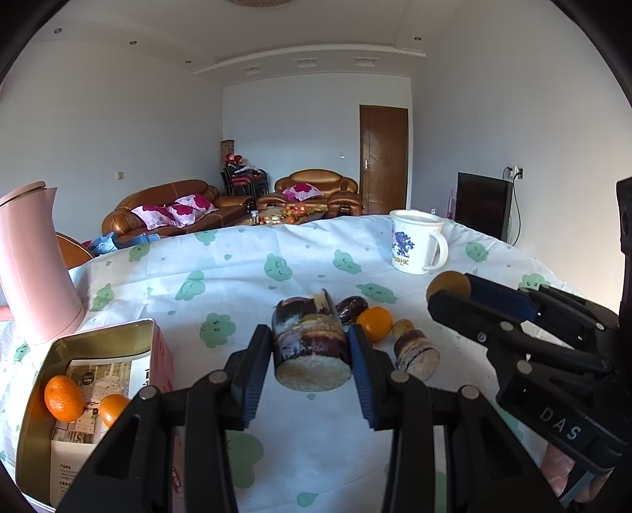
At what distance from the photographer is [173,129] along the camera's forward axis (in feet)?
8.84

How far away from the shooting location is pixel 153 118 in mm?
2244

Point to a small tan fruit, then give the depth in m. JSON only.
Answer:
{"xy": [403, 327], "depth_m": 0.232}

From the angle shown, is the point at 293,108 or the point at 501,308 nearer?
the point at 501,308

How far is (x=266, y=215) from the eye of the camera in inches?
84.38

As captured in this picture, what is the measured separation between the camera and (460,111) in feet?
6.10

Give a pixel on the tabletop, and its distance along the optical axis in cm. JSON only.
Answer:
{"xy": [244, 284], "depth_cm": 35.3}

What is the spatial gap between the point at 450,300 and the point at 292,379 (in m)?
0.09

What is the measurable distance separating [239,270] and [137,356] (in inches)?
8.62

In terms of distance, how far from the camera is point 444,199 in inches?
104.82

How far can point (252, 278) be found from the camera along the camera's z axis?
37.4cm

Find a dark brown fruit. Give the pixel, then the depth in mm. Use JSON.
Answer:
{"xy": [354, 306], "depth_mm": 253}

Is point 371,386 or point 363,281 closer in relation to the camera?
point 371,386

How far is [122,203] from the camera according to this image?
201.4cm

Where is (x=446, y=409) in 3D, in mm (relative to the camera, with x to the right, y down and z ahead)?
(46, 47, 61)

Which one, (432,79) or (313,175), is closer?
(432,79)

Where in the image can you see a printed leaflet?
[102, 375]

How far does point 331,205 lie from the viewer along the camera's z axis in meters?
3.24

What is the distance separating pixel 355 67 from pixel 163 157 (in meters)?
3.44

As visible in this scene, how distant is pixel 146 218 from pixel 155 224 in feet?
0.49

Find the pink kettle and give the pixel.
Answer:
[33, 264]

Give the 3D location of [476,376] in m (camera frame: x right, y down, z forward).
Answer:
(0.164, 0.105, 0.178)
